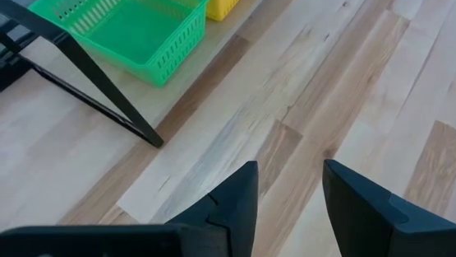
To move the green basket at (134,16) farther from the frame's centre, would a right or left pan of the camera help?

right

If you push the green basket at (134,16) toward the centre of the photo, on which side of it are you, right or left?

left

